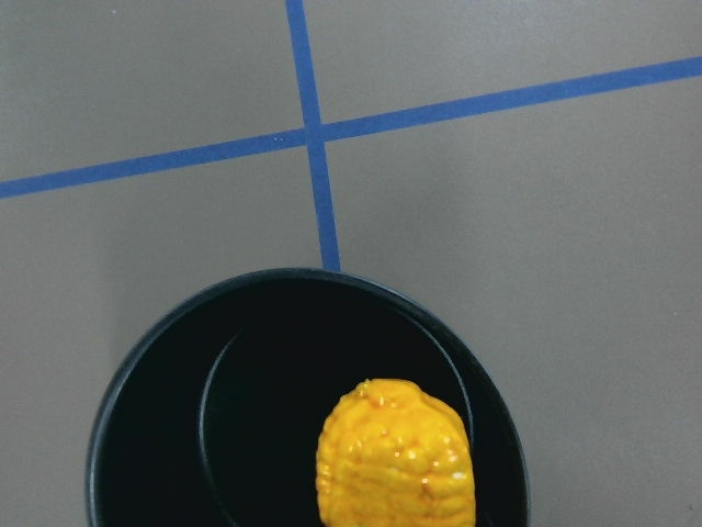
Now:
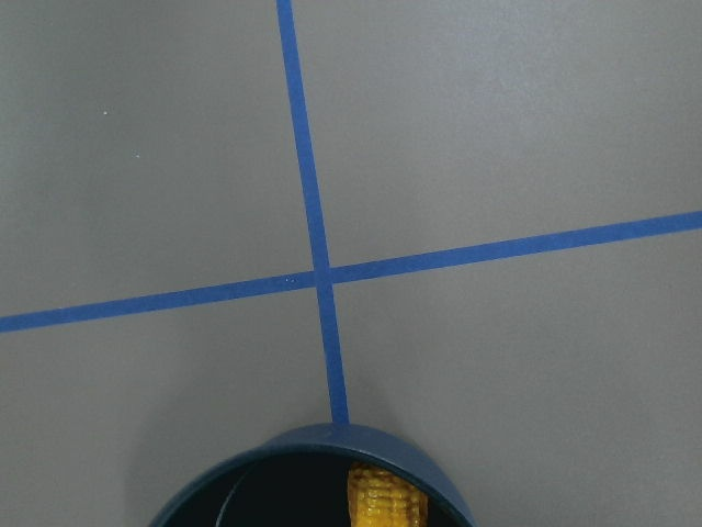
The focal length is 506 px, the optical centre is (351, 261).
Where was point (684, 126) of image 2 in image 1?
out of view
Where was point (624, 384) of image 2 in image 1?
[635, 239]
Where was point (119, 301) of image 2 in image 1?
[98, 166]
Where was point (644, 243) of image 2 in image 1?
[662, 88]
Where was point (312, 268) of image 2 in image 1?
[302, 125]
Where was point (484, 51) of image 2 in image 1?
out of view
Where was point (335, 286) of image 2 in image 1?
[327, 143]
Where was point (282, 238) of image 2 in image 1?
[270, 94]
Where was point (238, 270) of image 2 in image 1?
[223, 130]
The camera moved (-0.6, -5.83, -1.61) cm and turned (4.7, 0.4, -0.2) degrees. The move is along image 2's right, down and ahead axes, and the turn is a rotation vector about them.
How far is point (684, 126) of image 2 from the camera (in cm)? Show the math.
Same point in image 1: out of view, so can't triangulate
Depth by eye: about 29.6 cm
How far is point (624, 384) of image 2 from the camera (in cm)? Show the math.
Same point in image 1: (635, 239)
Lens distortion: small
With the camera's turn undone = (635, 239) rotated by (-4.7, -0.4, 0.2) degrees = (630, 282)
Parallax in y = 282 - 384 = -102 px
Pixels from centre = 282 - 261 = 21 px
Depth = (focal length * move down - pixels from centre * move ahead) / parallax = (506 * (-5.83) - 21 * (-1.61)) / (-102) = (-2949.98 - (-33.81)) / (-102) = -2916.17 / (-102) = 28.6 cm
